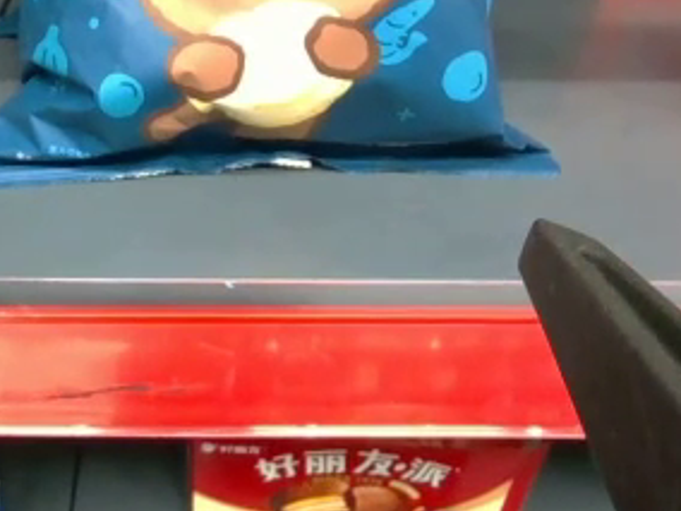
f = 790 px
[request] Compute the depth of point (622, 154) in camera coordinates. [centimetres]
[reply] It's about 32.2cm away.
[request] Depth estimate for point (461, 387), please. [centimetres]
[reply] Depth: 24.5cm.
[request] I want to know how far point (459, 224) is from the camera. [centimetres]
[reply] Depth: 27.3cm.
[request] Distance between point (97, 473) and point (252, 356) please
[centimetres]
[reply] Estimated: 44.0cm.
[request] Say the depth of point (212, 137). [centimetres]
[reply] It's about 27.4cm away.
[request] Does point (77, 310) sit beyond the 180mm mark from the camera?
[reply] yes
